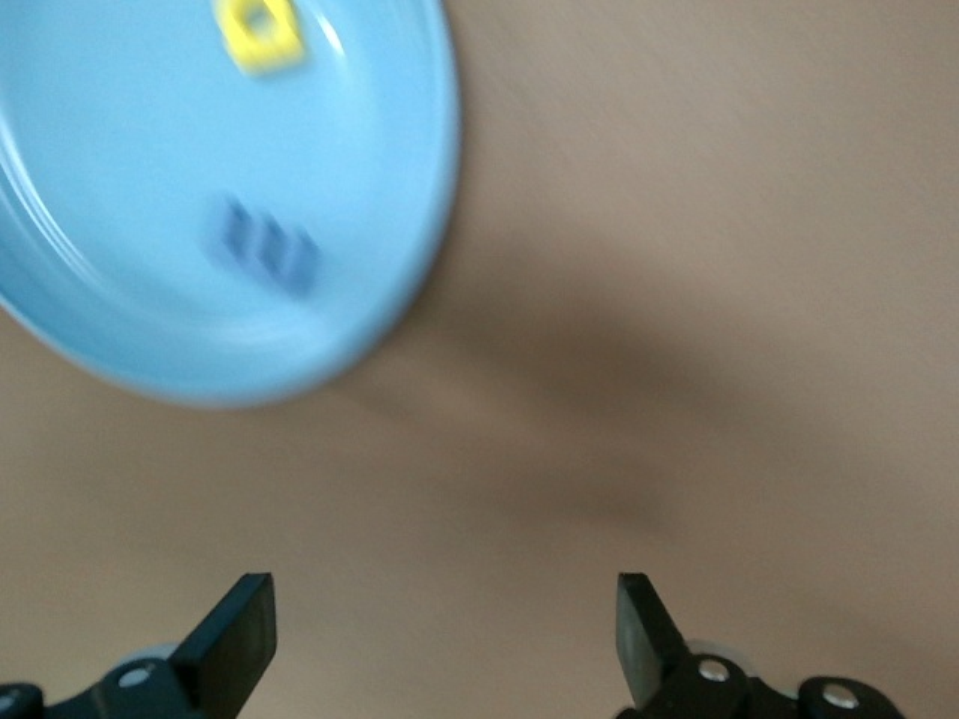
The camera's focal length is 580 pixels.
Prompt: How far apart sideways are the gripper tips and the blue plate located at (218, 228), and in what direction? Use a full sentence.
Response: The side-to-side move that centers the gripper on the blue plate located at (218, 228) is 86 millimeters left.

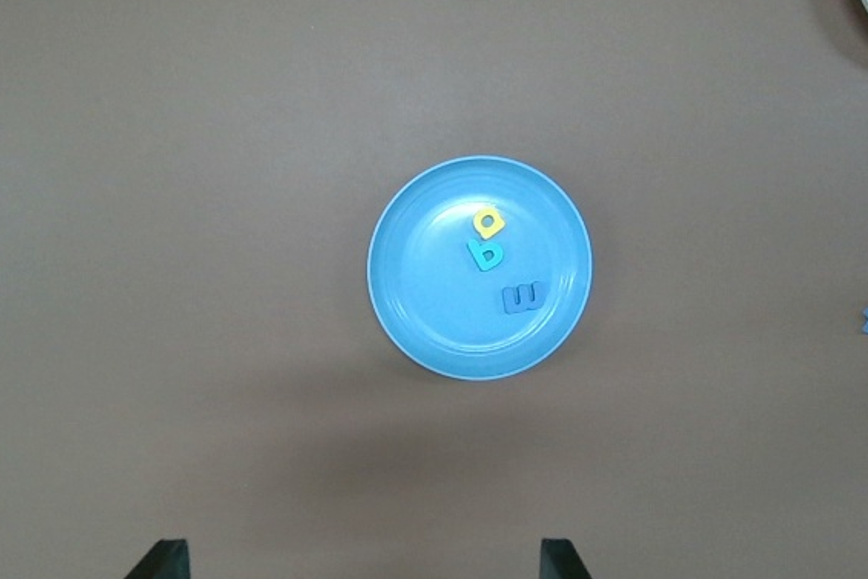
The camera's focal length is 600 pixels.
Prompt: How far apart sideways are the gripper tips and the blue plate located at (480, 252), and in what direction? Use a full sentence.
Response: The side-to-side move that centers the gripper on the blue plate located at (480, 252) is 77 millimeters right.

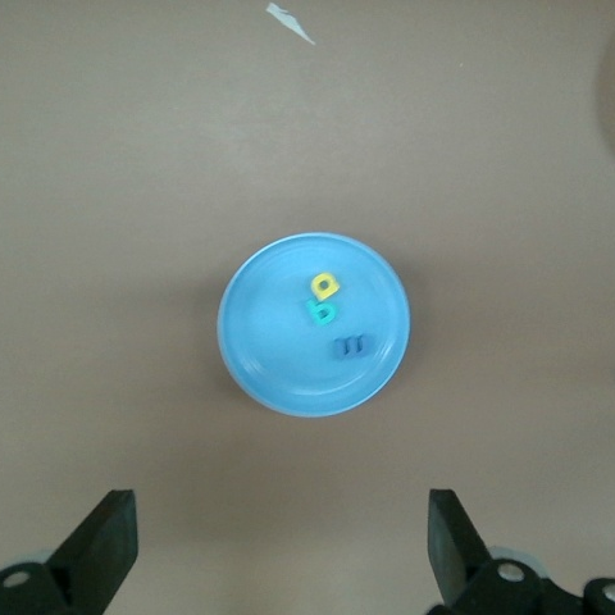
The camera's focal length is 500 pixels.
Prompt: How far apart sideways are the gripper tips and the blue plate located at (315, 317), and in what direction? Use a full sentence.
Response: The side-to-side move that centers the gripper on the blue plate located at (315, 317) is 10 millimeters right.

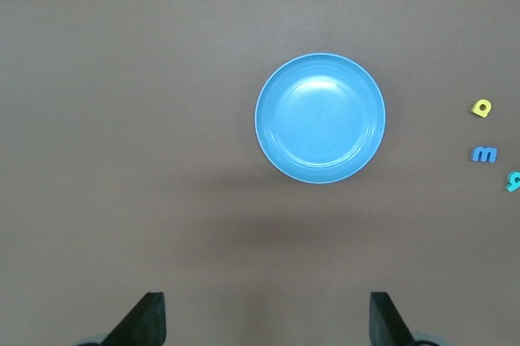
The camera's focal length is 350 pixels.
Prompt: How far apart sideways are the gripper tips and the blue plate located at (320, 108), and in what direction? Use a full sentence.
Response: The side-to-side move that centers the gripper on the blue plate located at (320, 108) is 56 millimeters right.

